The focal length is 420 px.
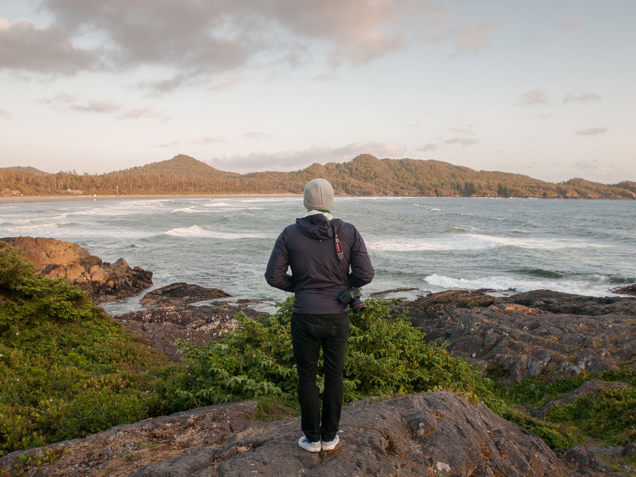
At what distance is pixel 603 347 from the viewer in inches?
348

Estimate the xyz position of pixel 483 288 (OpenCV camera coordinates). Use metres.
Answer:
(8.34, 2.50, 20.69)

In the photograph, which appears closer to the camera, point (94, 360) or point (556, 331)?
point (94, 360)

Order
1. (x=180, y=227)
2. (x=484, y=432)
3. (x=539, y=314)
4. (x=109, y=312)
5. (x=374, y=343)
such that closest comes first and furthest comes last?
(x=484, y=432)
(x=374, y=343)
(x=539, y=314)
(x=109, y=312)
(x=180, y=227)

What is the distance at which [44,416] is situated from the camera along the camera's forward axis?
4.75 metres

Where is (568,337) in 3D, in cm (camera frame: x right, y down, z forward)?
(584, 230, 953)

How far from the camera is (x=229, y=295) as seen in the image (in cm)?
1927

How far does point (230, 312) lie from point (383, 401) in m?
12.0

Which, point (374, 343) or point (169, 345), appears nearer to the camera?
point (374, 343)

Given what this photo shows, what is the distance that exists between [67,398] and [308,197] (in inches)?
172

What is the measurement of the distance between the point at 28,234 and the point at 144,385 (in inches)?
1369

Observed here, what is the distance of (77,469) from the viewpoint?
11.9ft

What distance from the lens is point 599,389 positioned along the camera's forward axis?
7.30 metres

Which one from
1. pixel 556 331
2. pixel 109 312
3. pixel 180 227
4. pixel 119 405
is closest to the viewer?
pixel 119 405

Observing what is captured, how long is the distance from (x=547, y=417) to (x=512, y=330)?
3566 mm

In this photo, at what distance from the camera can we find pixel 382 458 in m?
3.48

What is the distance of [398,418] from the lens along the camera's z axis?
399 centimetres

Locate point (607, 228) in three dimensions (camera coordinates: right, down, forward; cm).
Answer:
(3580, -118, 5040)

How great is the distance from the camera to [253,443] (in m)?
3.74

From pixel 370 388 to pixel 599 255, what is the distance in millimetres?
31641

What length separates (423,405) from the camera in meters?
4.28

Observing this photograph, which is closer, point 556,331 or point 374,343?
point 374,343

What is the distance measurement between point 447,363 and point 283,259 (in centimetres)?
415
